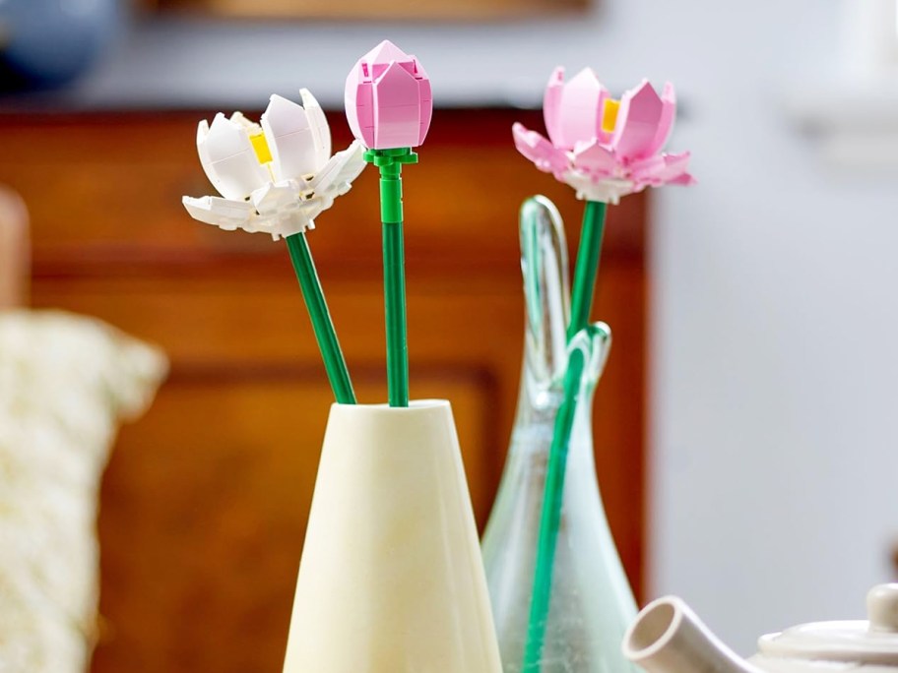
camera to the pink lotus bud distance pls
Reply in plain English. Answer: The distance from the camera to the pink lotus bud is 0.640 meters.
camera to the pink lotus flower at pixel (605,138) distance pls
Reply in plain English. Answer: The distance from the camera to the pink lotus flower at pixel (605,138) is 0.711 meters.
camera to the white lotus flower at pixel (273,169) distance pls
Reply in plain English. Answer: The distance from the camera to the white lotus flower at pixel (273,169) is 0.666 meters.
camera to the lego lotus flower at pixel (390,146) distance pls
Reply in plain English. Answer: The distance from the camera to the lego lotus flower at pixel (390,146) is 0.650 meters.
camera to point (632,168) distance pls
Reply in plain English. Answer: The distance from the camera to point (632,168) is 0.703 meters.
camera to point (531,507) distance pls
Reply in plain English. Answer: The distance from the camera to point (531,507) is 0.731 meters.
